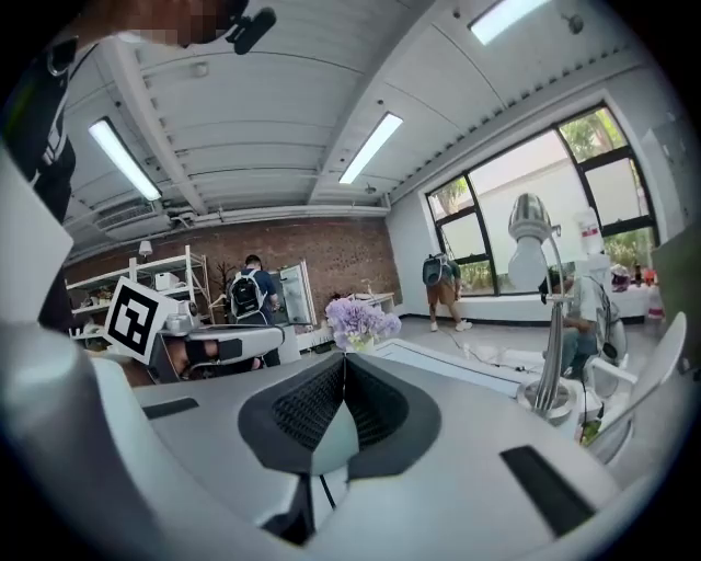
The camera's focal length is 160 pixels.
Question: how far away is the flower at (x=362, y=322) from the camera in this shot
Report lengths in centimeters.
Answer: 33.8

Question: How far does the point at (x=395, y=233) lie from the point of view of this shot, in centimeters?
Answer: 372.0

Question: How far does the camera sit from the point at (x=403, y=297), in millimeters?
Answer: 3818

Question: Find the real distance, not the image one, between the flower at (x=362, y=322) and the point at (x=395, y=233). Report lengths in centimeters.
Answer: 370.5

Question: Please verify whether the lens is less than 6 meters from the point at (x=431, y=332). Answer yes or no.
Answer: Yes.

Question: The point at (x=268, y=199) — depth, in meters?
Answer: 2.784

